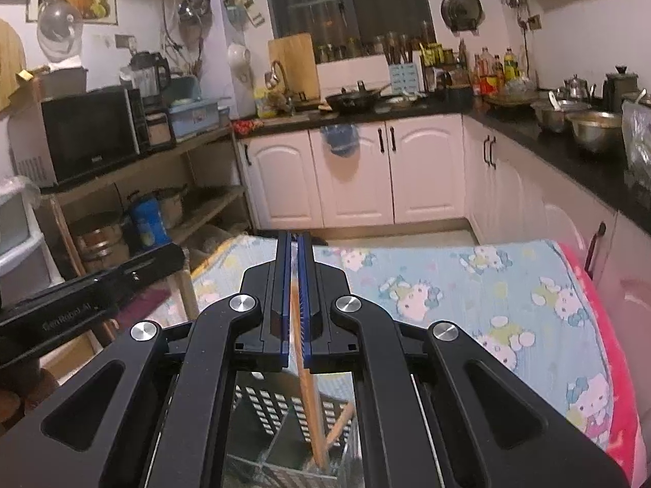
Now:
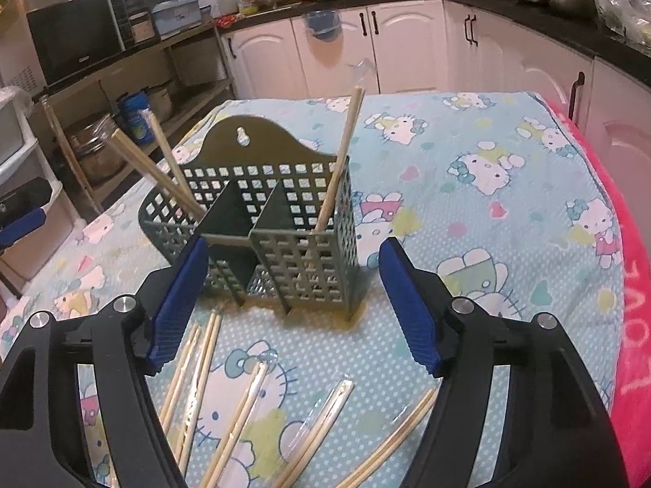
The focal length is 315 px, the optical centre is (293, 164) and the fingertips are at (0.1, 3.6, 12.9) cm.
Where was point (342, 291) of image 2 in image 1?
[342, 476]
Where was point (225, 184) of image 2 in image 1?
[238, 397]
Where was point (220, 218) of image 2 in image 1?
[233, 434]
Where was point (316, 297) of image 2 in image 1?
out of view
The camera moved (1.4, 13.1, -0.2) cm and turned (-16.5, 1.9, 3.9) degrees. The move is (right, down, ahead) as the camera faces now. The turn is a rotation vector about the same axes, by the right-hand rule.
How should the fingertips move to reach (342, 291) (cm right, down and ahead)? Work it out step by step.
In image 1: (342, 476)
Lens distortion: too large to triangulate
Depth: about 23.4 cm
Right of the camera: about 3.9 cm
Down from the camera: about 10.1 cm
Offset = (right, down, depth) - fingertips = (3.9, 10.1, 23.4) - (0.1, 3.6, 12.9) = (3.8, 6.5, 10.5) cm
Between the fingers? no
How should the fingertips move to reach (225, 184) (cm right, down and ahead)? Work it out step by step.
In image 1: (238, 397)
Lens distortion: too large to triangulate
Depth: about 29.8 cm
Right of the camera: about -6.6 cm
Down from the camera: about 1.9 cm
Offset = (right, down, depth) - fingertips = (-6.6, 1.9, 29.8) - (0.1, 3.6, 12.9) = (-6.7, -1.7, 16.9) cm
Between the fingers? no
